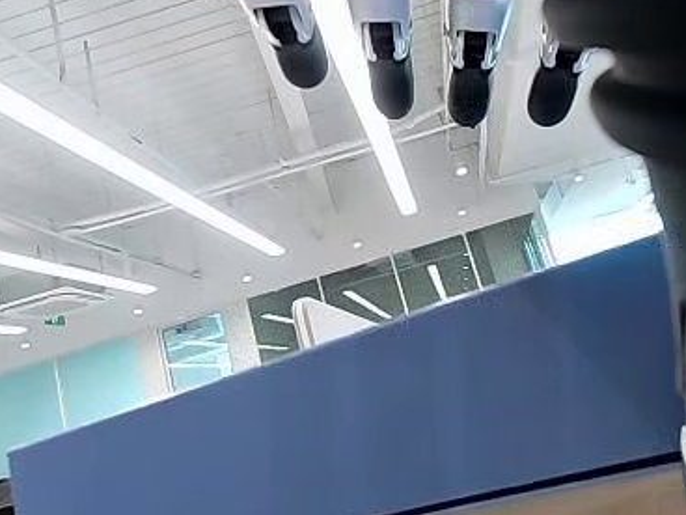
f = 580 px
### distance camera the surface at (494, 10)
15.4 centimetres.

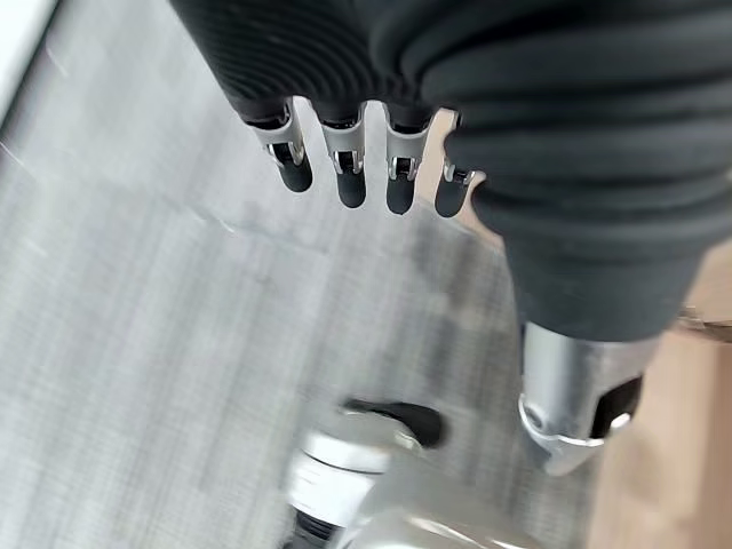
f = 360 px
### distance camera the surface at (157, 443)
58.8 centimetres.

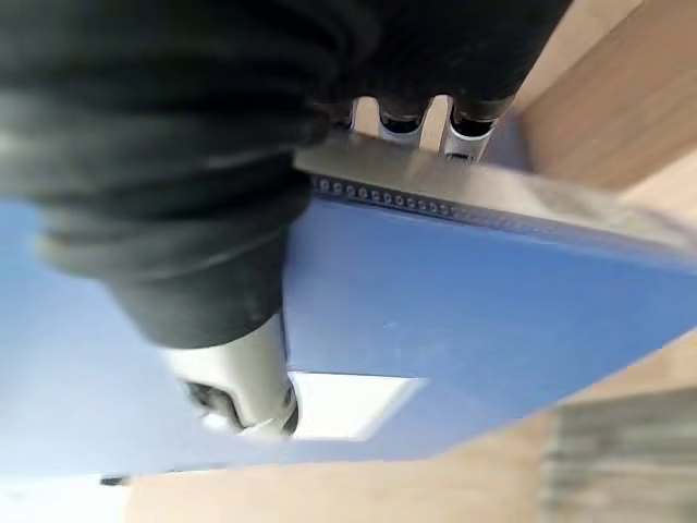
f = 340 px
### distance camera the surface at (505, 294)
10.6 centimetres.

